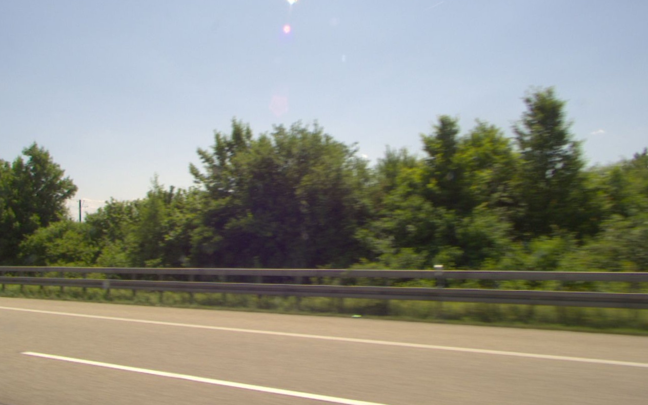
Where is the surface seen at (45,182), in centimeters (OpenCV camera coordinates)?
(-1650, -120, 2838)

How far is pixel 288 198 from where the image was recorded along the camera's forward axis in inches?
737

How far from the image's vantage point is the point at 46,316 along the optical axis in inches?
499

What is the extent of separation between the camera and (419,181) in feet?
62.2

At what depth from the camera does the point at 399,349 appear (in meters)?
8.58

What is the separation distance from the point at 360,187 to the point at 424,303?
635cm

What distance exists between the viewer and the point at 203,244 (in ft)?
61.2

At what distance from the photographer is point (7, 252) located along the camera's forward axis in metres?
26.0

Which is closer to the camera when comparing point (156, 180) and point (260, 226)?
point (260, 226)

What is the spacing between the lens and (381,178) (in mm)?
20921

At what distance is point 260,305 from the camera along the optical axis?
48.1 ft

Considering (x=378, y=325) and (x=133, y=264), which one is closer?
(x=378, y=325)

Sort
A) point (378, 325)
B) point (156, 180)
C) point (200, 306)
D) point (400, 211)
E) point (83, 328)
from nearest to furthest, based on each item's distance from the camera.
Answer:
1. point (83, 328)
2. point (378, 325)
3. point (200, 306)
4. point (400, 211)
5. point (156, 180)

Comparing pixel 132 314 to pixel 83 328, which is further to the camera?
pixel 132 314

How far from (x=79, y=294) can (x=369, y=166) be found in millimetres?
12223

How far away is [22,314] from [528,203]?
16110 millimetres

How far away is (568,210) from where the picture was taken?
17099mm

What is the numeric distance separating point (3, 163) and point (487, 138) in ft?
92.7

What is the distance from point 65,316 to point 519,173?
16037mm

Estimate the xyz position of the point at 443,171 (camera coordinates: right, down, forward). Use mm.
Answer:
(4211, -1021, 18906)

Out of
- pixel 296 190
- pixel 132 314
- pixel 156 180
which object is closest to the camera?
pixel 132 314

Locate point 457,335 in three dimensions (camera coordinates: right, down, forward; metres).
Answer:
(2.69, 2.61, 10.46)

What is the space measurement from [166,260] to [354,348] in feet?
47.0
